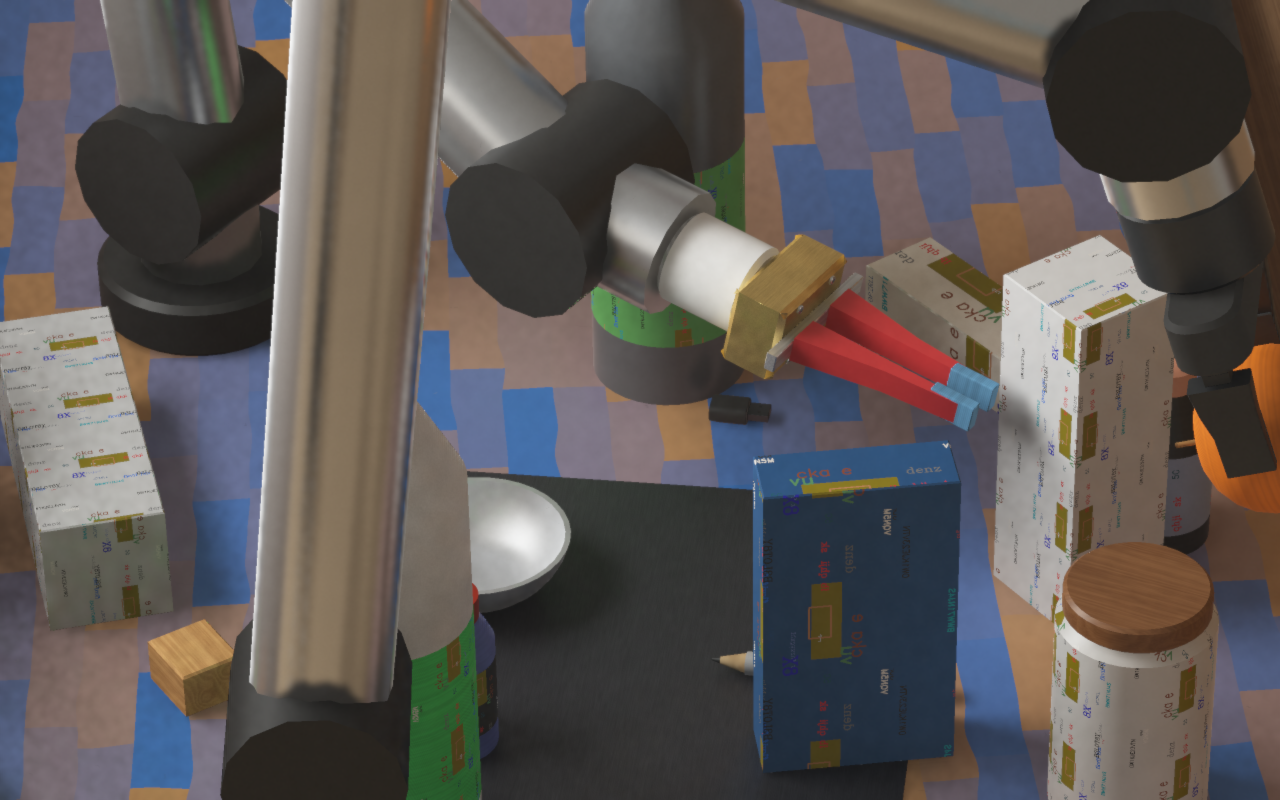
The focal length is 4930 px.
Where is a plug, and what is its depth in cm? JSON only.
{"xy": [737, 410], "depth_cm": 277.9}
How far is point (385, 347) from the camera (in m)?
2.11
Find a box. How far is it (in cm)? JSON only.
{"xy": [1079, 416], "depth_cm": 254.2}
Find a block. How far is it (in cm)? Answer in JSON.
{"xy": [192, 666], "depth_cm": 257.1}
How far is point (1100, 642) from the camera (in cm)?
241.2
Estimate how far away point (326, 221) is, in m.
2.07
